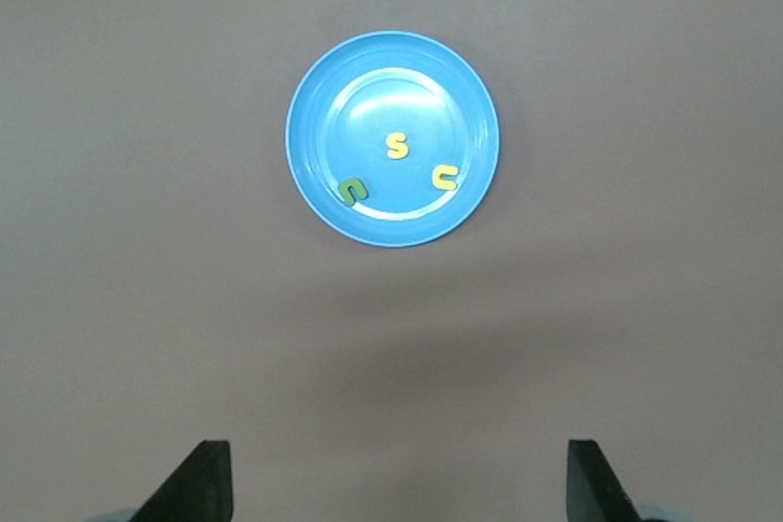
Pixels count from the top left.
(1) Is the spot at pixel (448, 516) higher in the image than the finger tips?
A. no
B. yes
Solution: A
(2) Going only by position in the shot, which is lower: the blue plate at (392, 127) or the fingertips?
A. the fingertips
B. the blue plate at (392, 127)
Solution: A
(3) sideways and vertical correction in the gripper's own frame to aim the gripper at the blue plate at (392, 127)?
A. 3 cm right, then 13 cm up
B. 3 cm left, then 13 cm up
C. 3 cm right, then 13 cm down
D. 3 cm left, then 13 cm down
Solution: B
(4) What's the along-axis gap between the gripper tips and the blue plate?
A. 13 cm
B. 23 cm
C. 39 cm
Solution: C
